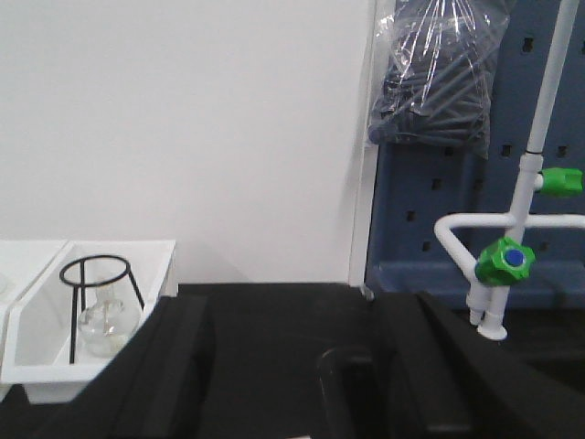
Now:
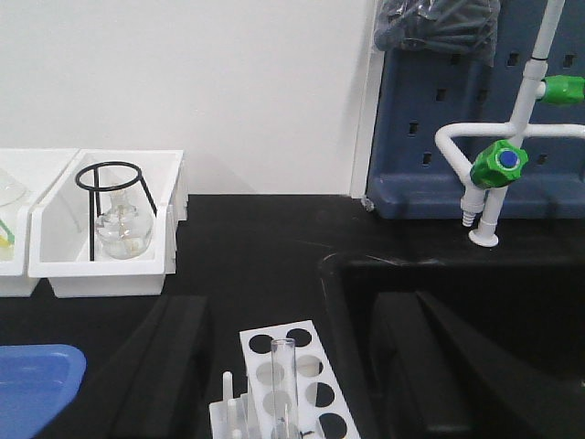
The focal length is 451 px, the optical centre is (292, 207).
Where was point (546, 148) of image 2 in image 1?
[547, 236]
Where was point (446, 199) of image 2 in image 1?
[448, 289]
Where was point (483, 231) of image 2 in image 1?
[491, 324]
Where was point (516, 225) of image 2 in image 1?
[524, 315]
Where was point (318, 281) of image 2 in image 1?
[317, 383]
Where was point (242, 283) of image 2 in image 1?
[234, 387]
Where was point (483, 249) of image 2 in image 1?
[491, 343]
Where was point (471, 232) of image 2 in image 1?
[478, 327]
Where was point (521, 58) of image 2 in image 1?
[514, 149]
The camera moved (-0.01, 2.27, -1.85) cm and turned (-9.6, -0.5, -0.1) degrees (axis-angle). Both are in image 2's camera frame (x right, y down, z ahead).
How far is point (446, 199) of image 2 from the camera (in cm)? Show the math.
In image 1: (448, 289)
Lens distortion: small
Without the rotation = (448, 289) rotated by (9.6, 0.5, 0.1) degrees = (450, 213)
Shift in y = 213 - 199 = 14 px
Pixels from centre = 213 - 207 = 6 px
Depth = (focal length * move down - pixels from centre * move ahead) / shift = (451 * 2.27 - 6 * (-1.85)) / 14 = (1023.77 - (-11.1)) / 14 = 1034.87 / 14 = 73.9 cm
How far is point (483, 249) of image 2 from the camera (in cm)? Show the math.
In image 1: (491, 343)
Lens distortion: small
Without the rotation = (491, 343) rotated by (9.6, 0.5, 0.1) degrees = (488, 265)
Shift in y = 265 - 249 = 16 px
Pixels from centre = 265 - 207 = 58 px
Depth = (focal length * move down - pixels from centre * move ahead) / shift = (451 * 2.27 - 58 * (-1.85)) / 16 = (1023.77 - (-107.3)) / 16 = 1131.07 / 16 = 70.7 cm
